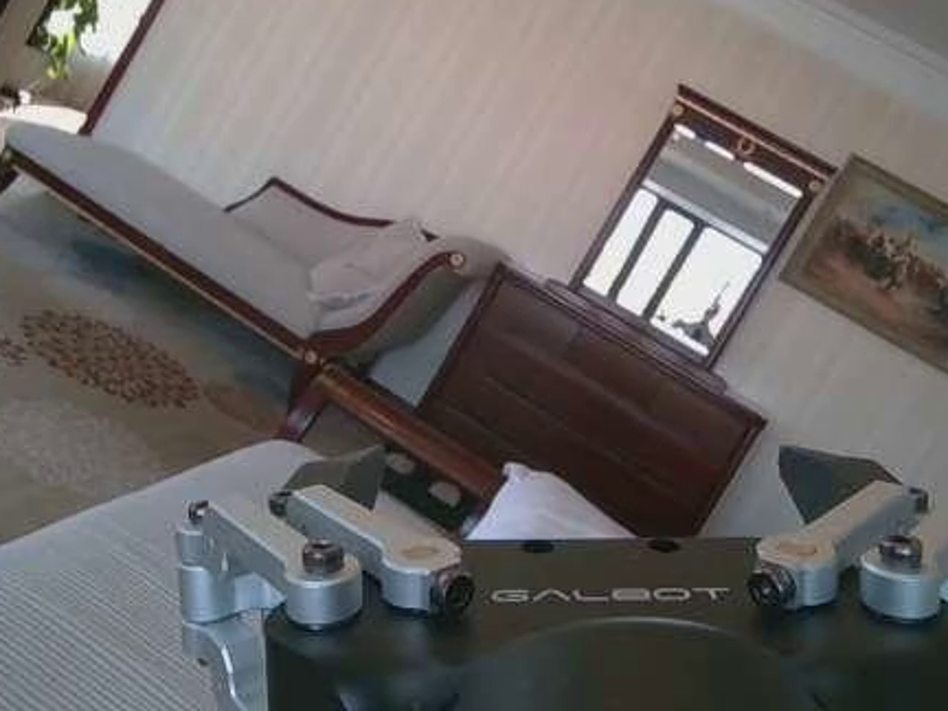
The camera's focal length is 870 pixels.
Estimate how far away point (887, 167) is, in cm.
359.3
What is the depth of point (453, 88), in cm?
385.6
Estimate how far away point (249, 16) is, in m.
3.993
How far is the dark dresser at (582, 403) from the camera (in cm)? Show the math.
Real size ≈ 112.8 cm
Edge pixels: (461, 335), (725, 484)
Size in the image = √((725 - 461)² + (484 - 335)²) = 303 px
Distance = focal length × real size / size in the image = 870 × 112.8 / 303 = 323.9 cm
